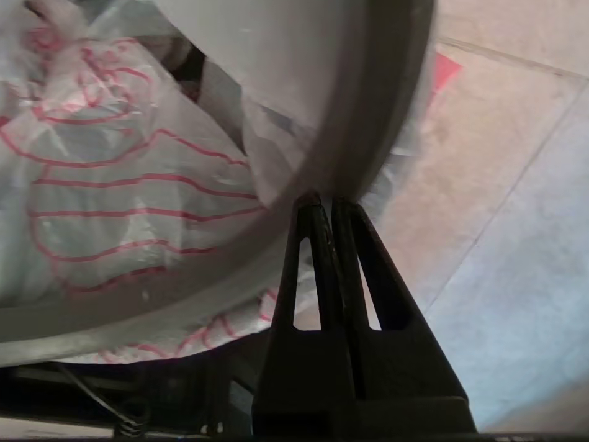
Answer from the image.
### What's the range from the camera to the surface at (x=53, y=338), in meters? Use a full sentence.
The range from the camera to the surface at (x=53, y=338) is 0.176 m.

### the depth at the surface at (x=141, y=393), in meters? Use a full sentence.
In this image, the depth of the surface at (x=141, y=393) is roughly 0.307 m.

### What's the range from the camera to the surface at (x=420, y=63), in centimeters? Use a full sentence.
The estimated depth of the surface at (x=420, y=63) from the camera is 14.1 cm.

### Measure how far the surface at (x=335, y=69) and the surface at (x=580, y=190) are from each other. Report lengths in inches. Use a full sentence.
From the surface at (x=335, y=69) to the surface at (x=580, y=190) it is 17.2 in.

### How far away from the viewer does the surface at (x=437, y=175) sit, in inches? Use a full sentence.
Measured from the camera, the surface at (x=437, y=175) is 17.5 in away.

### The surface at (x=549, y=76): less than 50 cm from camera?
Yes.

